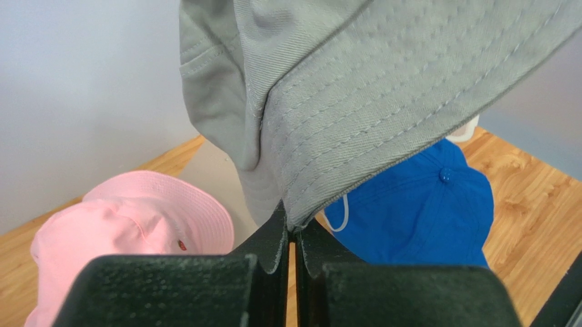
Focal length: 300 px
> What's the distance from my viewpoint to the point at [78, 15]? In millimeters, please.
It's 444 mm away.
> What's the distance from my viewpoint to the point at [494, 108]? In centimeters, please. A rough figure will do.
About 70 cm.
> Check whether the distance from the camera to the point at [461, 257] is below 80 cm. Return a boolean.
true
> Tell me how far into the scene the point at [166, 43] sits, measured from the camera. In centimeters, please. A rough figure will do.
Close to 55 cm.
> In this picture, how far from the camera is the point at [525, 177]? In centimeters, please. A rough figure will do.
61 cm.
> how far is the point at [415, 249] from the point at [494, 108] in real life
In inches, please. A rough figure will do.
They're about 22 in apart.
